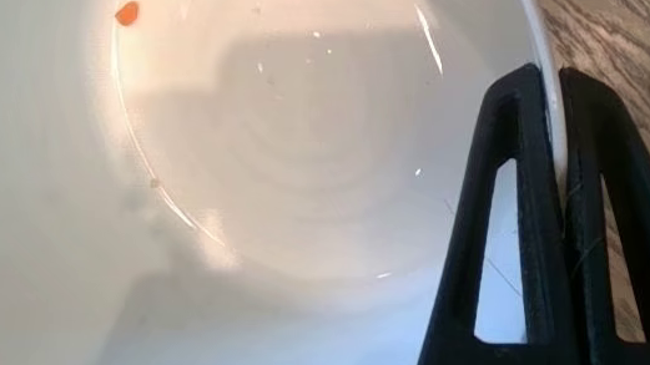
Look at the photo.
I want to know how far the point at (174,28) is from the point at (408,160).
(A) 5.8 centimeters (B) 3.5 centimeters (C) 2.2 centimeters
A
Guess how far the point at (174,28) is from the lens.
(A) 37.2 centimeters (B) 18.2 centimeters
B
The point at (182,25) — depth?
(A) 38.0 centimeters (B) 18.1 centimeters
B
